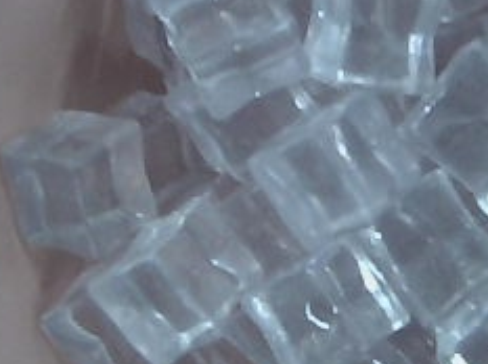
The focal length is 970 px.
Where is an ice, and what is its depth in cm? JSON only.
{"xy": [74, 172], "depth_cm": 19.0}
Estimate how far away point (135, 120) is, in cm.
19.8
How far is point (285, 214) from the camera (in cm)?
18.7
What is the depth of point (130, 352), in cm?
19.0
